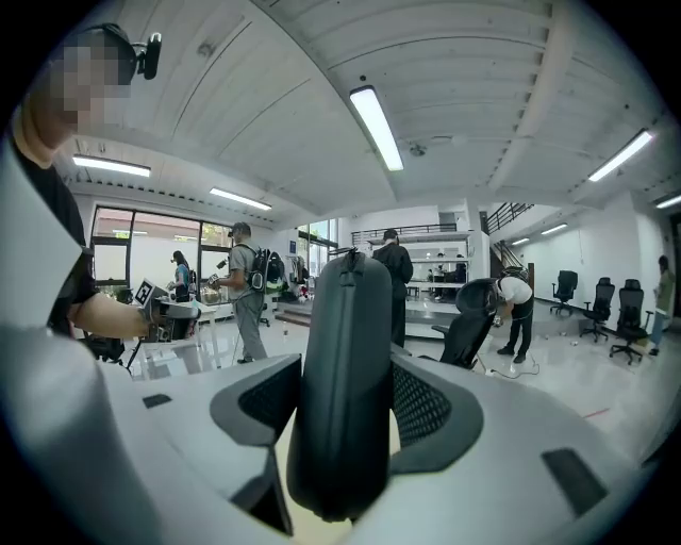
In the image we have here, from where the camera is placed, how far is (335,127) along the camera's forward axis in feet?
4.814

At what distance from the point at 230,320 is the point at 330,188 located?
3.951m

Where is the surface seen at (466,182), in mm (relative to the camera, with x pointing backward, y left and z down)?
(-2288, -2266, -1720)

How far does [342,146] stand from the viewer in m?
1.789

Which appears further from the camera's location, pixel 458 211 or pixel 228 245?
pixel 458 211

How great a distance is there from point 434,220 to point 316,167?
759.0 cm

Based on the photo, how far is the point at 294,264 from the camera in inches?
208.82

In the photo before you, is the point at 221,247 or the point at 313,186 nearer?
the point at 313,186

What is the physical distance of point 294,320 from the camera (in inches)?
150.02

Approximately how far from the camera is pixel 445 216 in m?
7.836

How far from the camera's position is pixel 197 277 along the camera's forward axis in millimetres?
3200

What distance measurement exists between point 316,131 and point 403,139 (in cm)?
107.7

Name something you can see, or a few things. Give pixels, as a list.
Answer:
- case [344, 373]

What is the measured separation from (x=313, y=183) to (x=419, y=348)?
134.99 inches

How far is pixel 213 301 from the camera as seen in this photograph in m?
3.587

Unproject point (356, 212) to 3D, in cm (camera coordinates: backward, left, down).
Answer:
(-361.3, -32.5, -149.1)

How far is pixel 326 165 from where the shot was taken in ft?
7.209

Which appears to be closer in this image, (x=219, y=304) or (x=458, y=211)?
(x=219, y=304)
